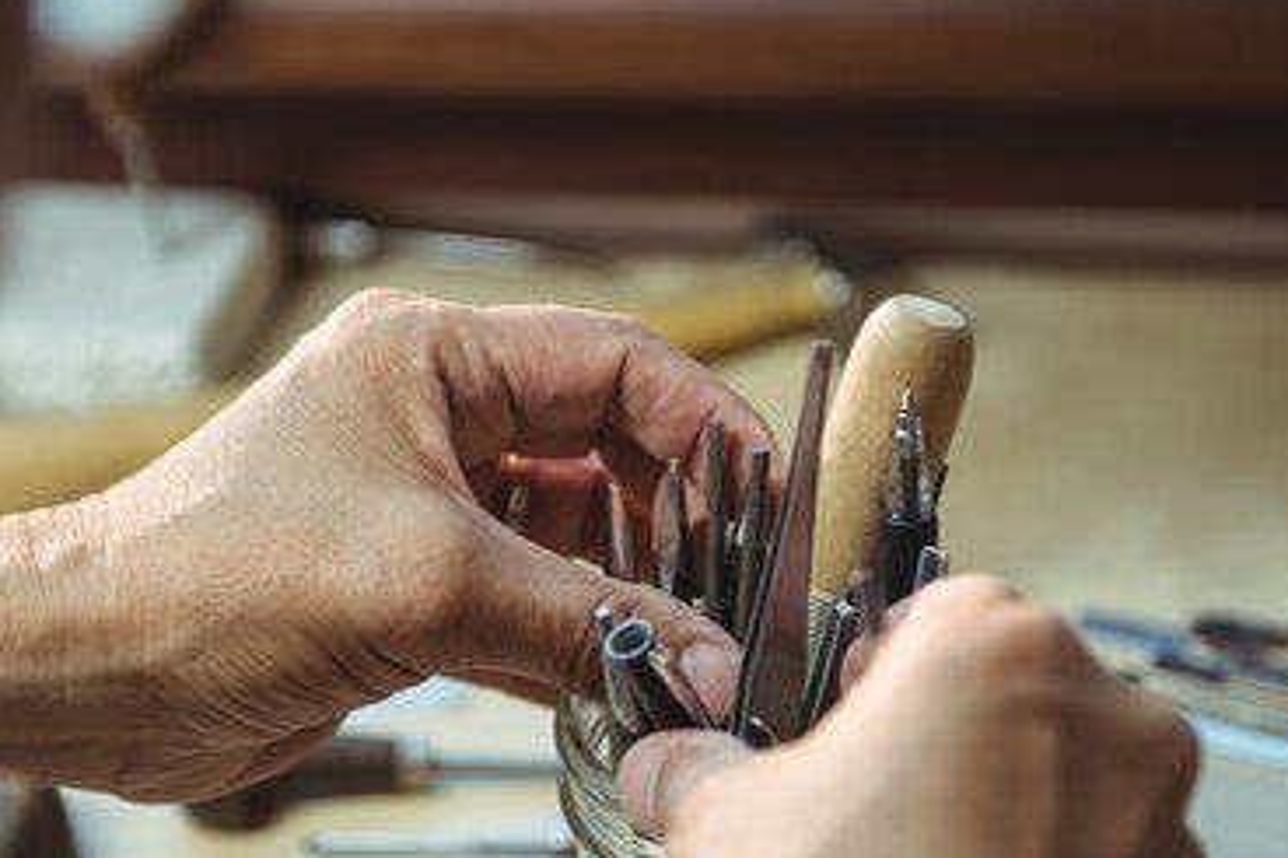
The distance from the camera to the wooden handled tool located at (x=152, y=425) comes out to 0.956 m.
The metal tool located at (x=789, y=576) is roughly 0.010 m across.
